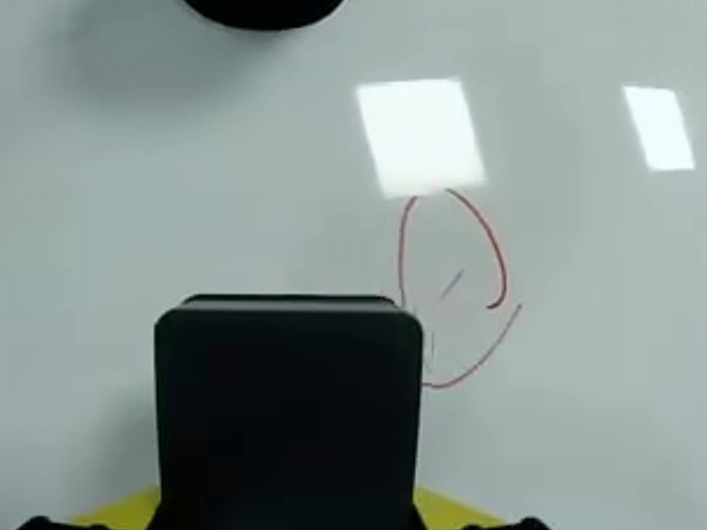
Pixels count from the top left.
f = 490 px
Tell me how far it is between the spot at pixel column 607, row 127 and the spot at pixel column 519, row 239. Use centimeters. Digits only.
9.2
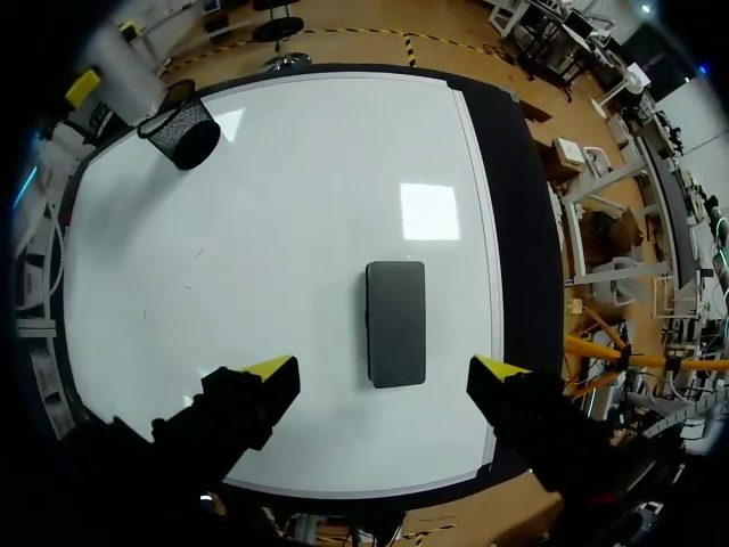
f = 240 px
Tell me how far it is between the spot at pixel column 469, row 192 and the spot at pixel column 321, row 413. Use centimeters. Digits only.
29.7
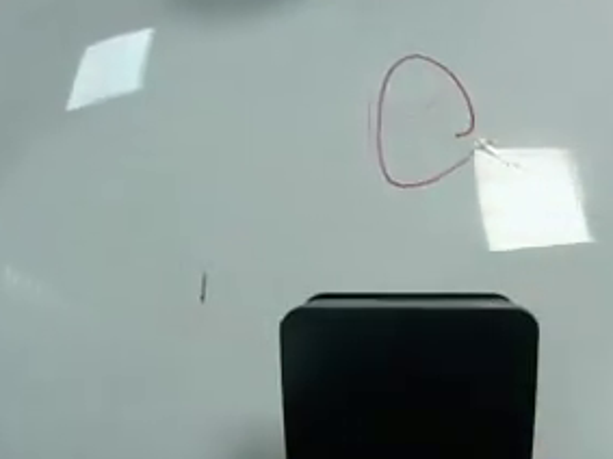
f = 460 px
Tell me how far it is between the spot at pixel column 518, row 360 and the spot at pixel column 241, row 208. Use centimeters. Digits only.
15.0
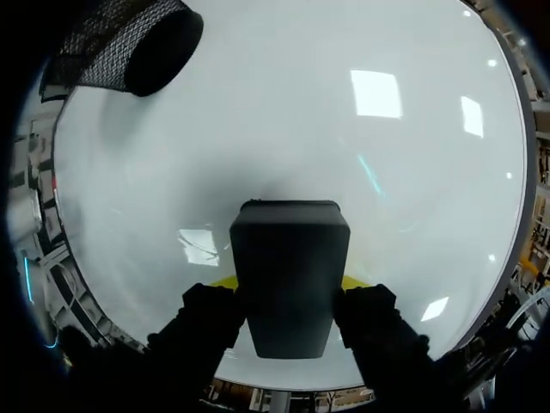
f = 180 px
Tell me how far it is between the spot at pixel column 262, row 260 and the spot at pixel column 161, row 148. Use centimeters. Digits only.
10.0
